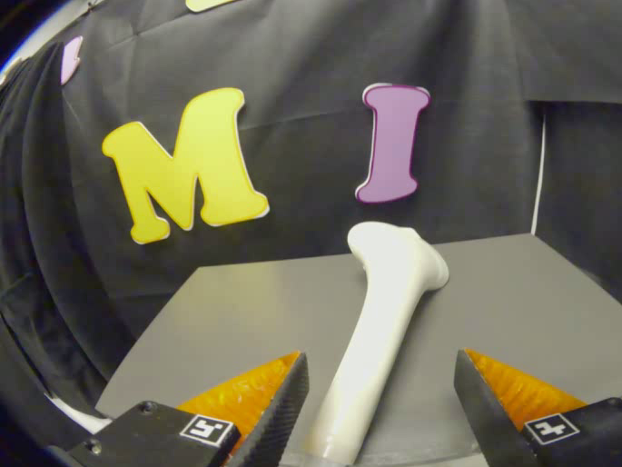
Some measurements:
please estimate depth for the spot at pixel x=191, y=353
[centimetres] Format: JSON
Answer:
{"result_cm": 25.1}
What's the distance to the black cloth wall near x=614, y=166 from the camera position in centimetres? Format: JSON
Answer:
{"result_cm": 26.9}
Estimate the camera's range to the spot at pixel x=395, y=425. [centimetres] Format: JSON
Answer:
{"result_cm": 14.0}
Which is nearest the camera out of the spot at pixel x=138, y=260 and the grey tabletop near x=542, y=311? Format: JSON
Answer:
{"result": "grey tabletop near x=542, y=311"}
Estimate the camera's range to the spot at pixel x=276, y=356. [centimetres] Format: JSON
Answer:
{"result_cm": 23.2}
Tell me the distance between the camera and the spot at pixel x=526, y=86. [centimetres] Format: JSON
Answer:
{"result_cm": 38.8}
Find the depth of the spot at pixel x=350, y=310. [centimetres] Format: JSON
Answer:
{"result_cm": 27.8}
